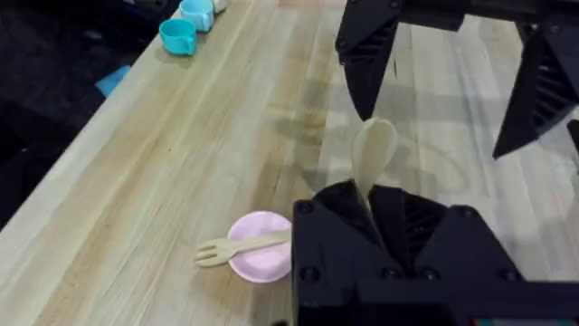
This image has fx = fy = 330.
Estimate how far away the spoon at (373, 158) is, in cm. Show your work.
Actual span ≈ 2.1 cm
Edges: (354, 150), (386, 164)
Apparent span = √((386 - 354)² + (164 - 150)²) = 35 px
Depth = focal length · actual span / apparent span = 330 · 2.1 / 35 = 19.8 cm
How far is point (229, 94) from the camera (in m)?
0.501
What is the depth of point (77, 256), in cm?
33.7
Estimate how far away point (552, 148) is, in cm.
49.3
